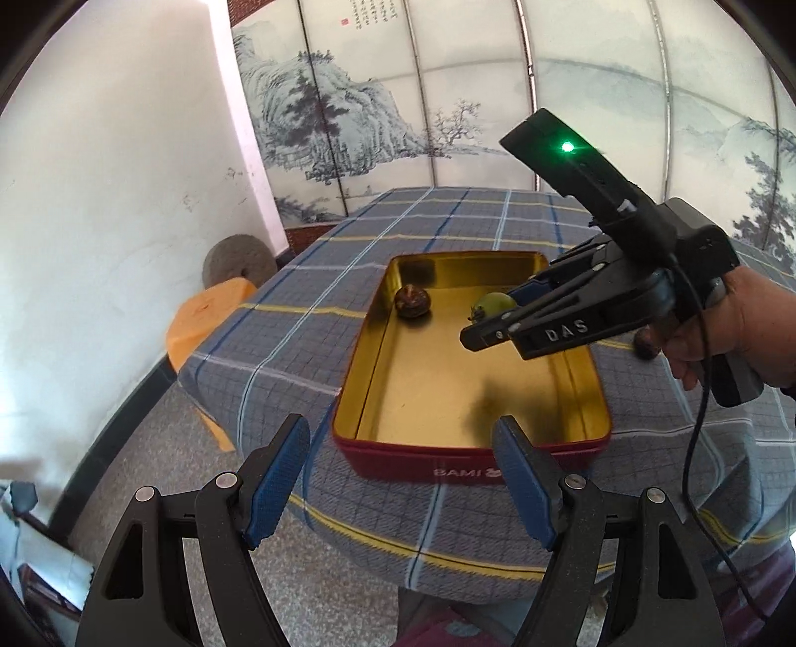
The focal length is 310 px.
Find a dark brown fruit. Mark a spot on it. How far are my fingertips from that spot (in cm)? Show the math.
Where the fingertips would meet: pixel (398, 417), depth ≈ 13.1 cm
Dark brown fruit: pixel (412, 301), depth ≈ 31.6 cm
Forward = object depth - fingertip depth = 31.6 - 13.1 = 18.5 cm
Right of the fingertips ≈ 1.3 cm
Down from the fingertips ≈ -7.2 cm
Total distance = √(forward² + right² + down²) = √(18.5² + 1.3² + (-7.2)²) = 19.9 cm
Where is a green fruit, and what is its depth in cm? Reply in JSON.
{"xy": [493, 302], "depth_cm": 20.6}
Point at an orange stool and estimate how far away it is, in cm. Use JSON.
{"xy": [209, 318], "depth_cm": 74.0}
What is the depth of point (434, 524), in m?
0.172
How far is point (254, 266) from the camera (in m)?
1.566
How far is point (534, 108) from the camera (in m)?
0.721
